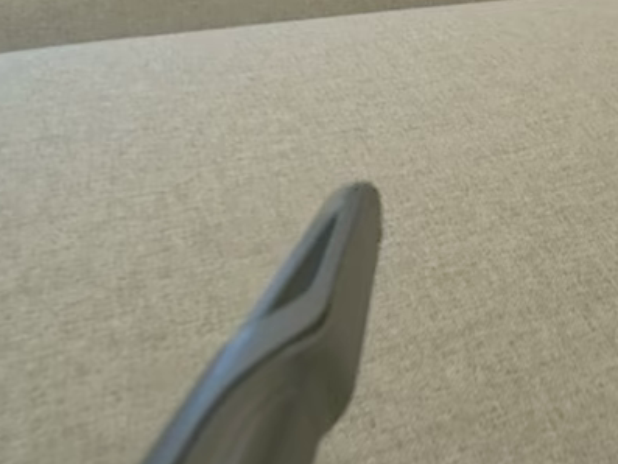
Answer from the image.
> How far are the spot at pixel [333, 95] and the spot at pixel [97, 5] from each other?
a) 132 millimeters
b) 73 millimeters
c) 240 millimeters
c)
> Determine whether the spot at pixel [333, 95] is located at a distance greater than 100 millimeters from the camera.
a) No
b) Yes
b)
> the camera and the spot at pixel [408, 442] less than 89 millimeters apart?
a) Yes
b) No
b)
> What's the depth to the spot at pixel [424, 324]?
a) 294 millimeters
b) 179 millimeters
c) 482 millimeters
b)
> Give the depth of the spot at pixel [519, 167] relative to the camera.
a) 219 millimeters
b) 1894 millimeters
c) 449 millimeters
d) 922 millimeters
a)
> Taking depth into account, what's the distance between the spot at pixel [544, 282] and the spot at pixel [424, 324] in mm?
32 millimeters.
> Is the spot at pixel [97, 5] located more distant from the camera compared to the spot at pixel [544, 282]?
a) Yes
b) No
a)
